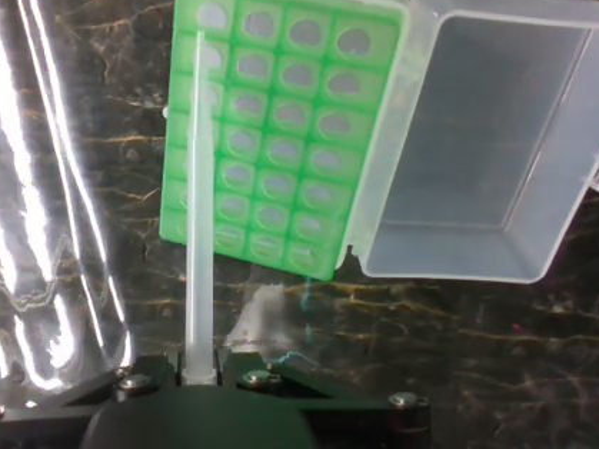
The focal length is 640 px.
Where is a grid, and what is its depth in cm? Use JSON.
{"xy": [298, 50], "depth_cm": 23.8}
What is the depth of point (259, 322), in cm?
50.3
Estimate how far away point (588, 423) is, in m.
0.464
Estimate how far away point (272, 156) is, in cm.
26.4
